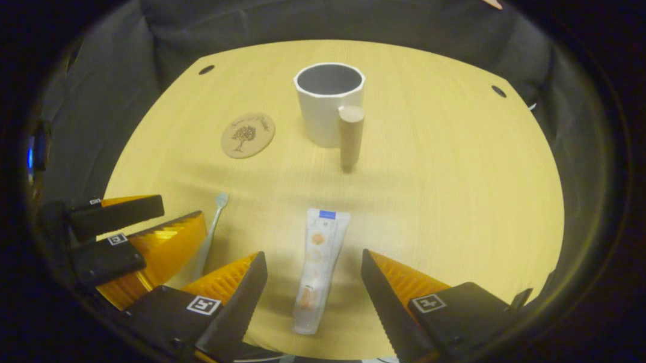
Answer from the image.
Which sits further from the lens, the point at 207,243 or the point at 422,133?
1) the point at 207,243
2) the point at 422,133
2) the point at 422,133
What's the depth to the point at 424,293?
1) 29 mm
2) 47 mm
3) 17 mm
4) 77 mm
4) 77 mm
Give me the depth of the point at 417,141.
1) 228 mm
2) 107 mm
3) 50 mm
1) 228 mm
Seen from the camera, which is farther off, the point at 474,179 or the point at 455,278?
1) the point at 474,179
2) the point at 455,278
1) the point at 474,179
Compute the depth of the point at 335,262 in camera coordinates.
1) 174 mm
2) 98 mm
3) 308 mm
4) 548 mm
1) 174 mm
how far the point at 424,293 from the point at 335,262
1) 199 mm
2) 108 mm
2) 108 mm
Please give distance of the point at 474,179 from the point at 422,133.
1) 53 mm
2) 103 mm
2) 103 mm
